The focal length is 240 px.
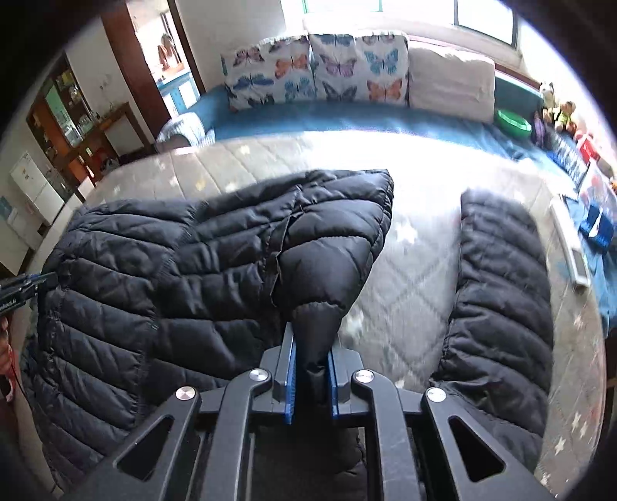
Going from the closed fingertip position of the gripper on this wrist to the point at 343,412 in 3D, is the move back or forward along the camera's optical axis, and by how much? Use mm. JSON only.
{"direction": "back", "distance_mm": 66}

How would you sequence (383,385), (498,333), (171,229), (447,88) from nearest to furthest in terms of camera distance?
(383,385), (498,333), (171,229), (447,88)

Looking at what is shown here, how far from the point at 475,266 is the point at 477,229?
0.159 feet

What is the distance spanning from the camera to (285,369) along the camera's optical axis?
8.1cm

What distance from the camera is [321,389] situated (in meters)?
0.094

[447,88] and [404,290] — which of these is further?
[447,88]

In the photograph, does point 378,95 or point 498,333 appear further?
point 378,95

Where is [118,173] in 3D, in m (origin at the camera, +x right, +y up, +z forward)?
(-0.508, 0.247, 0.445)

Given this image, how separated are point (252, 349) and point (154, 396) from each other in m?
0.104

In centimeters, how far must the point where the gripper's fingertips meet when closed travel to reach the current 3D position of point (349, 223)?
6.7

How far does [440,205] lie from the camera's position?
9.20 inches

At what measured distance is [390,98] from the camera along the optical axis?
3.123ft

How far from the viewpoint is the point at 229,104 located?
109.8cm

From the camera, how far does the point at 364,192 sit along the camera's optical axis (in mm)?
166

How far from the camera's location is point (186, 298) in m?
0.184

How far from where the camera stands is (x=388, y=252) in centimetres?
21.2

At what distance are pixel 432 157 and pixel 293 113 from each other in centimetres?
95.7

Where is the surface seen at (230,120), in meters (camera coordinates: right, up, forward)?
(-0.428, 0.789, 1.067)

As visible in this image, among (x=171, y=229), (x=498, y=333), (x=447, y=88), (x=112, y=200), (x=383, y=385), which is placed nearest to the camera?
(x=383, y=385)

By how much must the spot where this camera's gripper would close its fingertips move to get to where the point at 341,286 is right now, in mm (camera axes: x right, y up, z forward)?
(14, 27, -15)

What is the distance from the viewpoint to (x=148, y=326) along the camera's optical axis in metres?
0.179

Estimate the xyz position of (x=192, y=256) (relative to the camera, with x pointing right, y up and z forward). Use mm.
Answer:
(-110, 9, 205)

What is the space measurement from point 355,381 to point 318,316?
3.9 cm

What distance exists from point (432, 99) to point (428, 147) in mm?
1011

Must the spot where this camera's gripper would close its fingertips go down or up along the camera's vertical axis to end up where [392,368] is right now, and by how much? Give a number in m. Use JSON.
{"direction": "down", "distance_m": 0.040}

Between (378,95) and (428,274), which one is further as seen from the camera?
(378,95)

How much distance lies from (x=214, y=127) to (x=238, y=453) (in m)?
1.332
